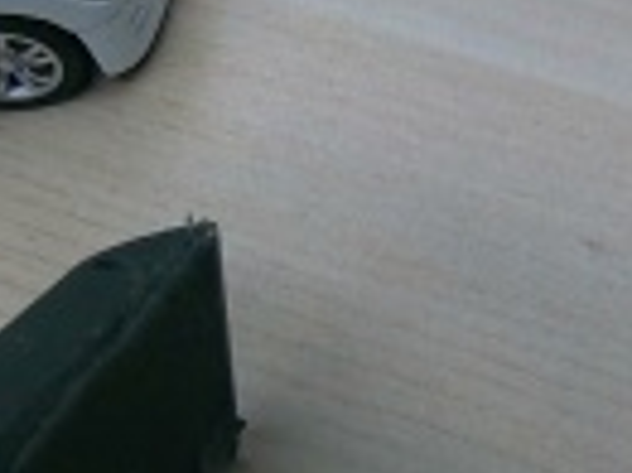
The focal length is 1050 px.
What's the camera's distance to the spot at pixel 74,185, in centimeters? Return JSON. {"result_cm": 12.5}
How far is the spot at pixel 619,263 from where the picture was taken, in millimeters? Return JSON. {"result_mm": 107}
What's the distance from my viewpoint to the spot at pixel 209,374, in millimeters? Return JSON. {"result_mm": 86}
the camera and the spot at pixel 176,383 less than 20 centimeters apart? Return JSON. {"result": true}
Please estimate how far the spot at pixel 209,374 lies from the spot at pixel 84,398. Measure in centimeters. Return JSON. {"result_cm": 1.8}
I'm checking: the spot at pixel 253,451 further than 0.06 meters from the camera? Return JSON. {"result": true}
